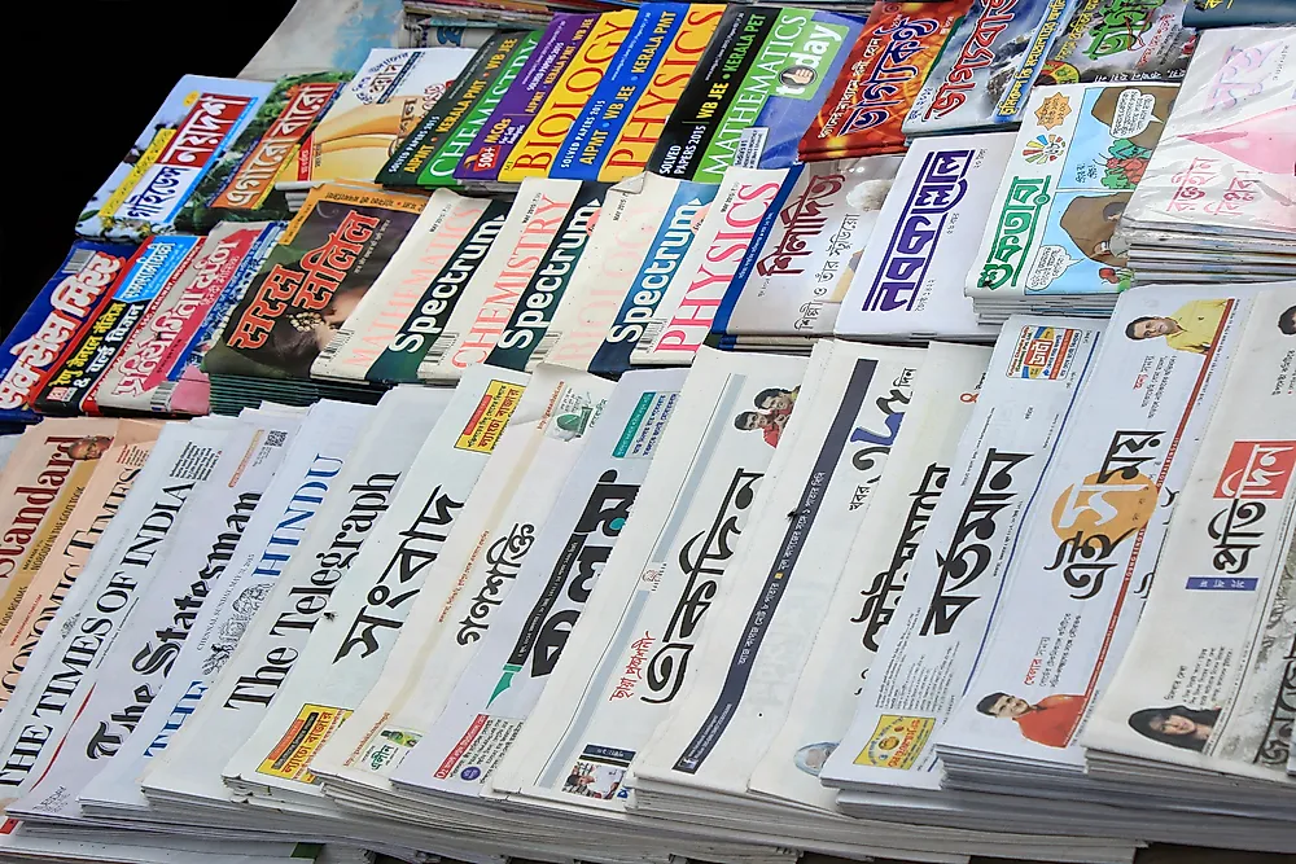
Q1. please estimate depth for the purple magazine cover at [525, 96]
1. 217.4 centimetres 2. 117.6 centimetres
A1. 1

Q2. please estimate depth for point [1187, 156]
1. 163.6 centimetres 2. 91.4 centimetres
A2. 1

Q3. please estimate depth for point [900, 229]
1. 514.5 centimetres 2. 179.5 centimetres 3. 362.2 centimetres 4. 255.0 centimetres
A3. 2

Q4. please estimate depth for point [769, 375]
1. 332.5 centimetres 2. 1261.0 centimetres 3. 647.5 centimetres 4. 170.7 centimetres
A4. 4

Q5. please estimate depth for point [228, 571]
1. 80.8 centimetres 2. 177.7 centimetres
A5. 2

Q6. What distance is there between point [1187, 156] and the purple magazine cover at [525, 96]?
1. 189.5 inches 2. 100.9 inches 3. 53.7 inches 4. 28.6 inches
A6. 4

